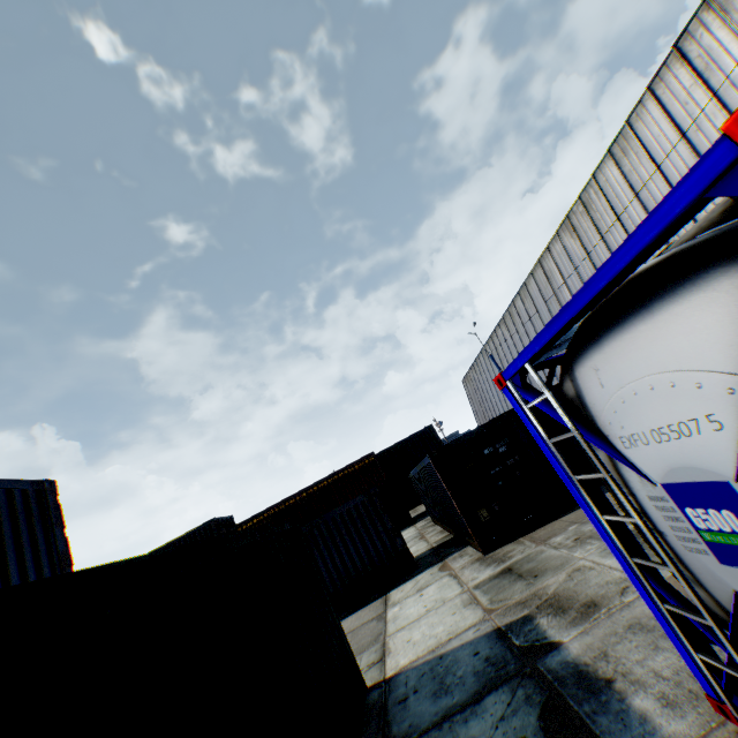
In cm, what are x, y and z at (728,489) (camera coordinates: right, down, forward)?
(176, 59, 181)

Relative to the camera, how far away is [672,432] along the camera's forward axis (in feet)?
6.54

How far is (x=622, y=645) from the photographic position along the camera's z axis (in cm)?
402

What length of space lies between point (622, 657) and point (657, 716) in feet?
2.87

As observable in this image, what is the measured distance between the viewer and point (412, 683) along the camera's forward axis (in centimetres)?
559

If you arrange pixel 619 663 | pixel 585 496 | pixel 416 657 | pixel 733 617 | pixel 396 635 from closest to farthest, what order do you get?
1. pixel 733 617
2. pixel 585 496
3. pixel 619 663
4. pixel 416 657
5. pixel 396 635

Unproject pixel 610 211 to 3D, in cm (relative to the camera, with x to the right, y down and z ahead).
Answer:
(1201, -782, 1834)

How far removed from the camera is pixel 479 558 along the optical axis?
991cm

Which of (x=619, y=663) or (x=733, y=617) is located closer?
(x=733, y=617)

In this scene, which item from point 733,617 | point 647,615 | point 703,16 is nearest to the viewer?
point 733,617

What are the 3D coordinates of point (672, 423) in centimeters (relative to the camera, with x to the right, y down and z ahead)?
(163, 29, 198)

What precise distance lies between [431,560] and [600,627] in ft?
28.7

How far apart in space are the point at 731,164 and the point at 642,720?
4194 millimetres

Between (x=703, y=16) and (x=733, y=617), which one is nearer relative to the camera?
(x=733, y=617)

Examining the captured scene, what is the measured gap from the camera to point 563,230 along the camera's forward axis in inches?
885

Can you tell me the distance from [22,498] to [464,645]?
27.0ft

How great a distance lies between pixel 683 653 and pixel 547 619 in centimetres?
276

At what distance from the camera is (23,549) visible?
6430 mm

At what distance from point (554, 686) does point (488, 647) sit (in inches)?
63.5

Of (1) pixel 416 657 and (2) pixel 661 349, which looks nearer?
(2) pixel 661 349

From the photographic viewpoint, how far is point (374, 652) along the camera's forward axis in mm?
7555

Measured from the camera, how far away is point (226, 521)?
22062 millimetres

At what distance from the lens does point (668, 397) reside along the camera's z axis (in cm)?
196
